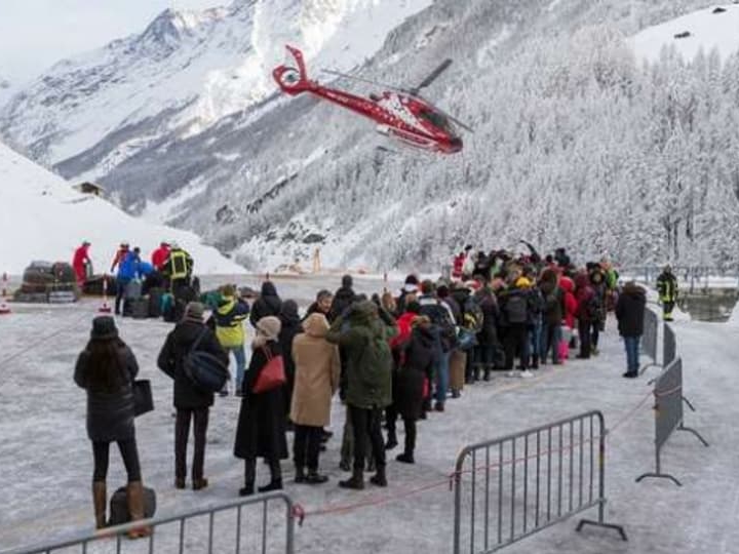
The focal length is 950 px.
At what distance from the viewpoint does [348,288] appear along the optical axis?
13251 mm

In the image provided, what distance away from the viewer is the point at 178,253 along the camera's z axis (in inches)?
814

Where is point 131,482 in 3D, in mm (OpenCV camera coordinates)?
(-1986, 1721, 7893)

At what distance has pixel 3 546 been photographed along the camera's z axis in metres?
7.76

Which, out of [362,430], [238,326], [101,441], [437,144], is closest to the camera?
[101,441]

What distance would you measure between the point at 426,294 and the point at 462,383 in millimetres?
2651

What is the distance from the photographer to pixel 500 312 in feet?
55.1

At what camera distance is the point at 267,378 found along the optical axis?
9065mm

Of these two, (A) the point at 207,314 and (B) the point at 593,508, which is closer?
(B) the point at 593,508

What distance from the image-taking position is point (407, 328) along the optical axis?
1181 centimetres

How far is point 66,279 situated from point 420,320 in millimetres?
18481

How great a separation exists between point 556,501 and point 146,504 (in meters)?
4.32

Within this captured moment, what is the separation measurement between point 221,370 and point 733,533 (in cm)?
500

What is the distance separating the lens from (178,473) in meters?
9.57

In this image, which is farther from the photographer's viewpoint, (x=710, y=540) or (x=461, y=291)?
(x=461, y=291)

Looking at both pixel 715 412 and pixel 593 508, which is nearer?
pixel 593 508

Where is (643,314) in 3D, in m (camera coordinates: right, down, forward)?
(4.83, 0.66, 17.15)

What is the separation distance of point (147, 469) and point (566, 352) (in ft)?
37.2

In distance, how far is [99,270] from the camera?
64.7m

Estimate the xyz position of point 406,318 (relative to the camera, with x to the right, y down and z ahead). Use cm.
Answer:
(47, 53, 1213)

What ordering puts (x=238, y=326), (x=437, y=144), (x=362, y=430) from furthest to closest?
(x=437, y=144), (x=238, y=326), (x=362, y=430)

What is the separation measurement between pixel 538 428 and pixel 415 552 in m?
1.54

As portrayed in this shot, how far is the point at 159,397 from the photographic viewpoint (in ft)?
49.1
